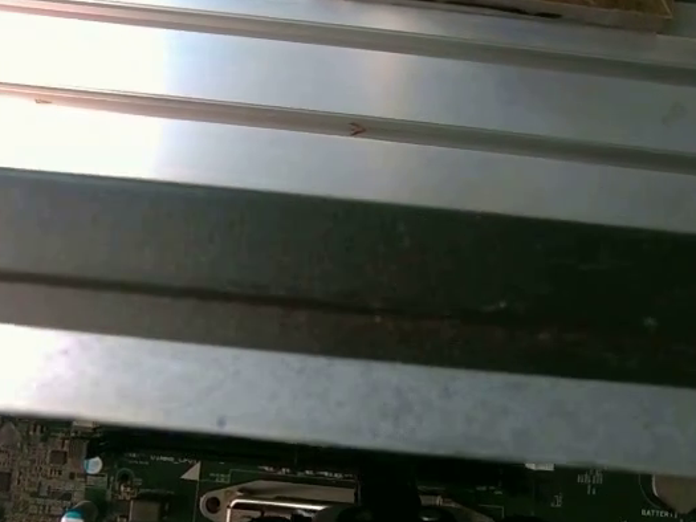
What depth does the camera see the surface at column 174, row 96 at?
about 22.5 centimetres

Report the depth value at the surface at column 119, row 96.
about 22.5 centimetres

I'm trying to figure out how much farther back the surface at column 468, row 206 is than the surface at column 119, row 457. Any idea?
about 4.1 centimetres

Estimate depth: the surface at column 272, row 52.
about 22.9 centimetres

Is the gap between the camera and the surface at column 367, row 48 smaller than 14 centimetres?
nope

Say the depth of the surface at column 214, row 89.
about 22.6 centimetres

